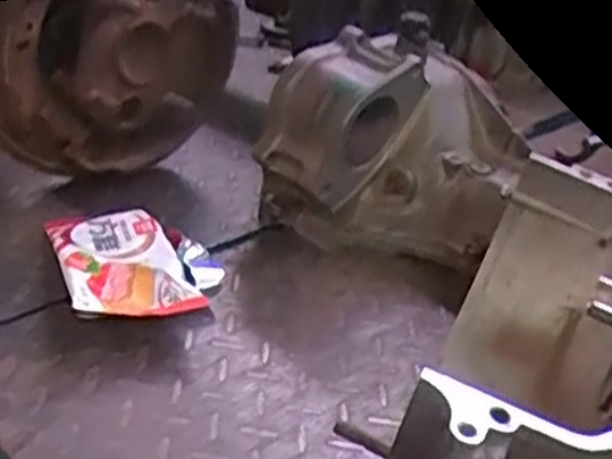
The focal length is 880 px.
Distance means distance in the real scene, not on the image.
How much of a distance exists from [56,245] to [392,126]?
0.29m

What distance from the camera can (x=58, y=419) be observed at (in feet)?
1.73

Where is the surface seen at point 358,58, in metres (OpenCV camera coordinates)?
(0.045, -0.147, 0.753)

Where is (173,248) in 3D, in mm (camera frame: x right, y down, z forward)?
(-104, 15, 684)

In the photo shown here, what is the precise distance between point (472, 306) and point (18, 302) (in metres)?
0.32

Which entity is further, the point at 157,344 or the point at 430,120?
the point at 430,120

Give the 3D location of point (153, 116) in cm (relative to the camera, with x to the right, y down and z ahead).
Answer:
(-13.3, -9.9, 76.8)

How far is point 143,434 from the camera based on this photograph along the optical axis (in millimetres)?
523

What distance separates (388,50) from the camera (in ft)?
2.57

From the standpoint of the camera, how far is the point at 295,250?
2.373ft

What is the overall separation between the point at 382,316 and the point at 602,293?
19.2cm

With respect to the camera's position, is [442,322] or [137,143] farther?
[137,143]

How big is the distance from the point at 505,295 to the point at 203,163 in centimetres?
33.2

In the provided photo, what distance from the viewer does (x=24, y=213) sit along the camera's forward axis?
0.72 meters

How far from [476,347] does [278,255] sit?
185 mm

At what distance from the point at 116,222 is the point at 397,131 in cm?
24.4

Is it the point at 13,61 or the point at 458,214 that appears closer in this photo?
the point at 13,61

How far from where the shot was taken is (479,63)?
111.8cm

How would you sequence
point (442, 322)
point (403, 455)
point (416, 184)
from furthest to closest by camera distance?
1. point (416, 184)
2. point (442, 322)
3. point (403, 455)

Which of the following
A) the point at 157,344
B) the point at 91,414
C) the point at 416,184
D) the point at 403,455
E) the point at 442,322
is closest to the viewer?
the point at 403,455

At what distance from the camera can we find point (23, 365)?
0.56 m

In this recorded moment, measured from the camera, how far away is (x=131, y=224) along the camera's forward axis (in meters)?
0.69

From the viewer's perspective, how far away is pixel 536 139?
3.247 feet
